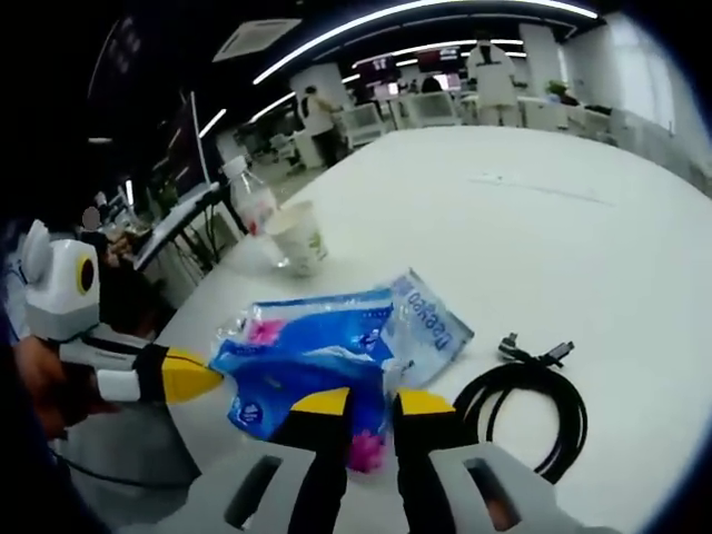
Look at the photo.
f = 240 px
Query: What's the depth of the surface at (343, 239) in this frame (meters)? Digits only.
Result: 0.355
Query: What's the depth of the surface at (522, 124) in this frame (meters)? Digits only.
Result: 1.842
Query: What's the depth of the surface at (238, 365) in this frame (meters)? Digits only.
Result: 0.131
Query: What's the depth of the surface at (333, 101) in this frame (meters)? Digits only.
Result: 2.456
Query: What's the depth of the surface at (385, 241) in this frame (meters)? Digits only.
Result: 0.316
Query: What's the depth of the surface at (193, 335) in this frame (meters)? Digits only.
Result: 0.305
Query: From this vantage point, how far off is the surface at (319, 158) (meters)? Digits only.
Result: 3.156
